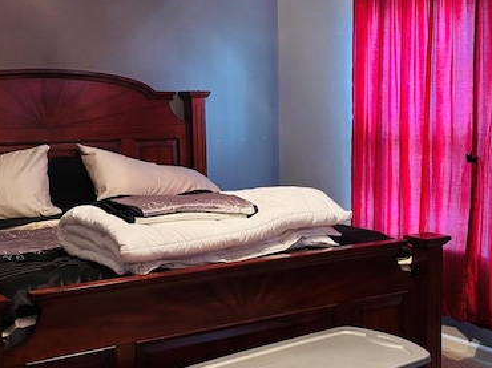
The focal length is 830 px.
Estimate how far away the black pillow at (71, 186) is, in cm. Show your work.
Edges: (50, 156), (68, 210)
True span: about 30.5 cm
Span in the image = sqrt((68 - 50)^2 + (210 - 156)^2) = 57 px
Depth = focal length * true span / span in the image = 830 * 30.5 / 57 = 444.1 cm
